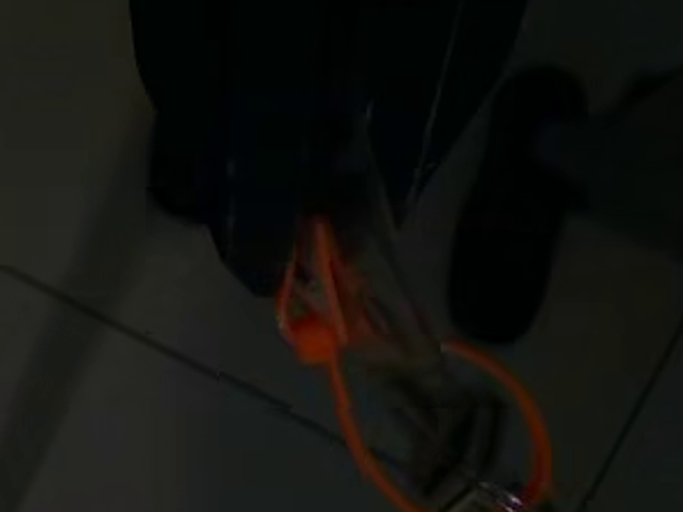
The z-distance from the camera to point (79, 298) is 0.70 meters.
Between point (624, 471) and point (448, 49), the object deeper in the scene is point (624, 471).
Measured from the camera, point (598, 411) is 0.72 meters away.
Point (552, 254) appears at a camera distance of 0.73 meters.
